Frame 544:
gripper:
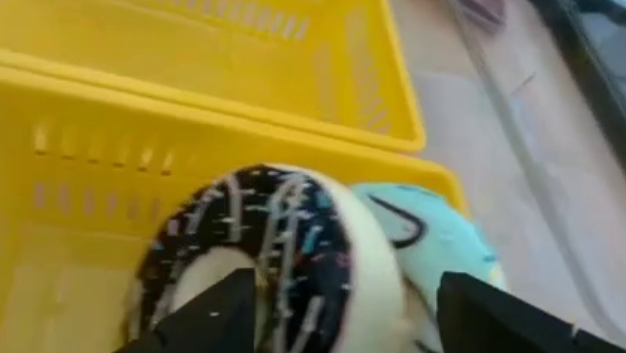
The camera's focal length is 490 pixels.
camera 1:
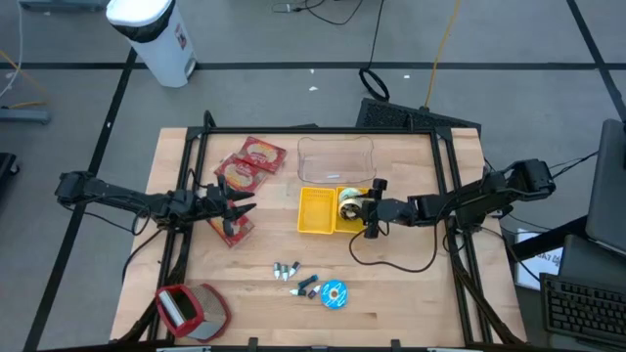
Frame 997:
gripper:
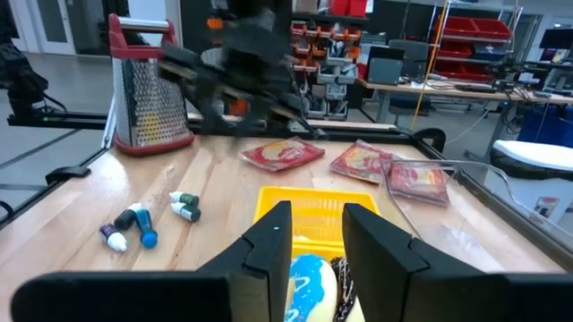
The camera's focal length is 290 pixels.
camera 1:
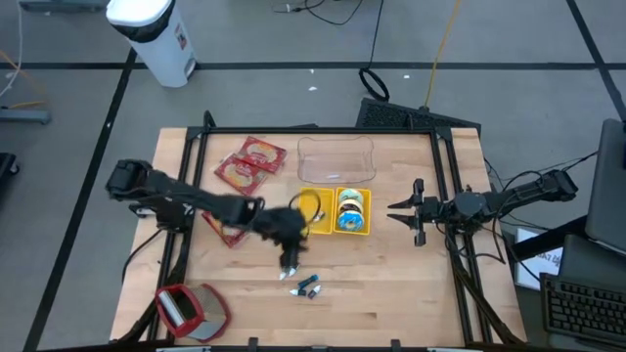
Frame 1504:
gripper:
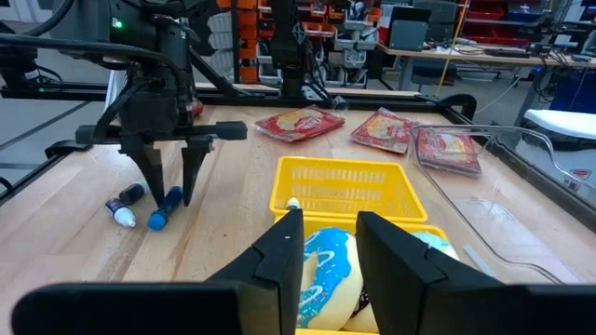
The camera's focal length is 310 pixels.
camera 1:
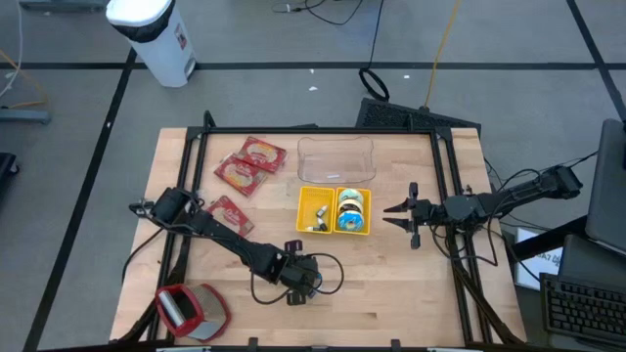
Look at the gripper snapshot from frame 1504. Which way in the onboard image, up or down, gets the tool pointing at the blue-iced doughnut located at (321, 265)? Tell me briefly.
Down, in the camera frame.
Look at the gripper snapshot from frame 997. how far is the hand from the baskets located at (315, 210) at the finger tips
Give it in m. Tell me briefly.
Close to 0.293 m.
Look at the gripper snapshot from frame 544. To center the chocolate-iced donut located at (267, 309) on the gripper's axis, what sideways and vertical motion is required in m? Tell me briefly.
The move is 0.017 m to the left and 0.002 m down.
